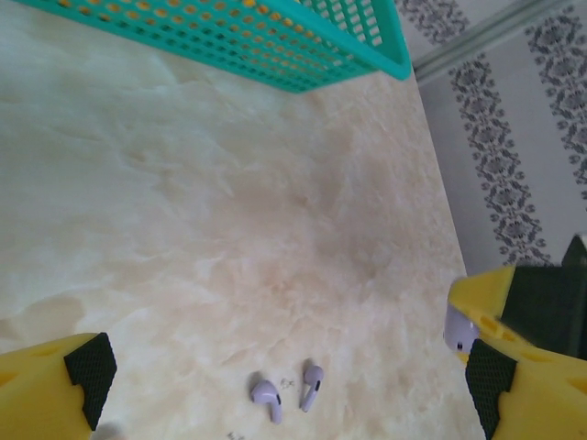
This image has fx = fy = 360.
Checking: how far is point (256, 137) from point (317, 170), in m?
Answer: My estimate is 0.080m.
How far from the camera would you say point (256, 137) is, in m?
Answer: It's about 0.309m away.
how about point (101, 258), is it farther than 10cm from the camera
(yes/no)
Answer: Yes
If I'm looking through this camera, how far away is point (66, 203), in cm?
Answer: Somewhere near 18.8cm.
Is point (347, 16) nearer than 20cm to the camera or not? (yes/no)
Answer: No
